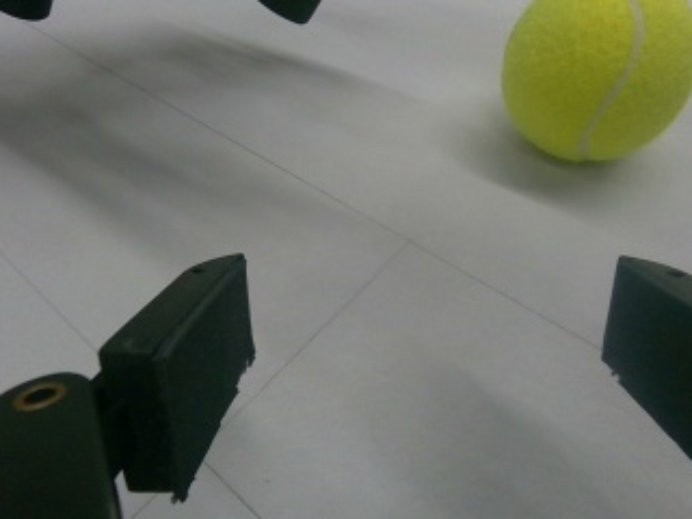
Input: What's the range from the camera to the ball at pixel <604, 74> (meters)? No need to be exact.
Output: 0.14 meters.
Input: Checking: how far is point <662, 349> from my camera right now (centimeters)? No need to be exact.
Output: 7 centimeters.
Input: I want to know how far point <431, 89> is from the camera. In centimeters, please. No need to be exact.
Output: 23 centimeters.
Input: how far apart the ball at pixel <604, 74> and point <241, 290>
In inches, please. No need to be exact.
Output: 5 inches.
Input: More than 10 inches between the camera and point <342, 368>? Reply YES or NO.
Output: NO.
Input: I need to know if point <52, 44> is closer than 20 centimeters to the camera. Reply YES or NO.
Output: NO.
